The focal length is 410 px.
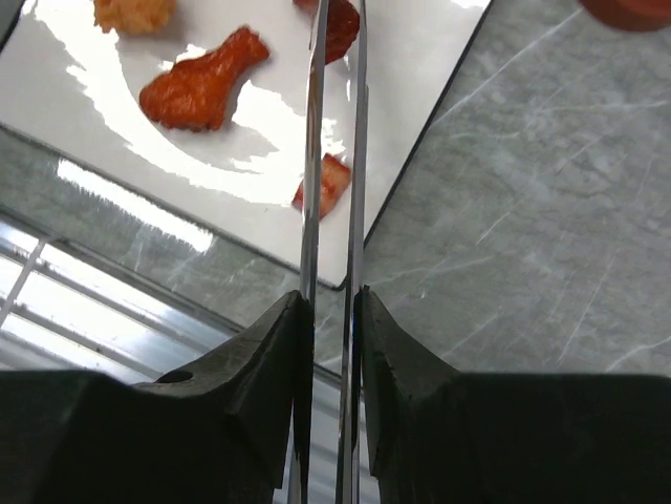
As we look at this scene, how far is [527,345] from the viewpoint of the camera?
285 millimetres

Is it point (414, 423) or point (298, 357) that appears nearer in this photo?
point (414, 423)

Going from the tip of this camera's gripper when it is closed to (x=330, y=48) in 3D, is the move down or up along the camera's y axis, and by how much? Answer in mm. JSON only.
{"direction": "up", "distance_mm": 119}

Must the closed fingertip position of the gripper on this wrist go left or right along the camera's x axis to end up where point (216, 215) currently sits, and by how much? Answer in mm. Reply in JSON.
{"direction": "left", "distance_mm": 67}

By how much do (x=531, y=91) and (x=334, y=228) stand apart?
0.153 m

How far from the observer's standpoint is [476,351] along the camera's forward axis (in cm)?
28.1

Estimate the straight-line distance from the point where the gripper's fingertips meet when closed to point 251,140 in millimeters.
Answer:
127

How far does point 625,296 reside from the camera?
289 mm

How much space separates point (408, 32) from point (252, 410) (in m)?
0.225

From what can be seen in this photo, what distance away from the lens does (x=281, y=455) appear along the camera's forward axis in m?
0.107

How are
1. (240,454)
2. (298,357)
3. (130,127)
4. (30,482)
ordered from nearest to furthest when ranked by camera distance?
(30,482) → (240,454) → (298,357) → (130,127)

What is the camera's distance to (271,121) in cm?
23.5

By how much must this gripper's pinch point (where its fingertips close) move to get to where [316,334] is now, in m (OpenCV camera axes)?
(-0.012, 0.036, 0.118)

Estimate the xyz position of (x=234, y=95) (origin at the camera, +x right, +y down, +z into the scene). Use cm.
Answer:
(-6.1, -8.7, 23.1)

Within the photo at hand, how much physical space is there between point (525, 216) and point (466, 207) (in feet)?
0.138

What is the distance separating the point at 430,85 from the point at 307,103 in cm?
7.2

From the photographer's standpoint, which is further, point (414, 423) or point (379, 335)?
point (379, 335)

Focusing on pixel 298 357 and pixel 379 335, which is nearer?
pixel 379 335

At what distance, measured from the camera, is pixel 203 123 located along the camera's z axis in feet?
0.705

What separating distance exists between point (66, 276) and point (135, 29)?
146 mm

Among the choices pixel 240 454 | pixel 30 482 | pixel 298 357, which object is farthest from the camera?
pixel 298 357

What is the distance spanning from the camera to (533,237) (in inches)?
10.80

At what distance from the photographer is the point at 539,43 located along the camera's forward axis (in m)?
0.257

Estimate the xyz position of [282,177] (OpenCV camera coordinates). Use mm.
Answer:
(-35, -41, 239)

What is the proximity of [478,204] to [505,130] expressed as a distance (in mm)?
49

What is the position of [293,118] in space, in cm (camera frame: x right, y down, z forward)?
(-2.9, -7.5, 23.6)

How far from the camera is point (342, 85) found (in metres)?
0.236
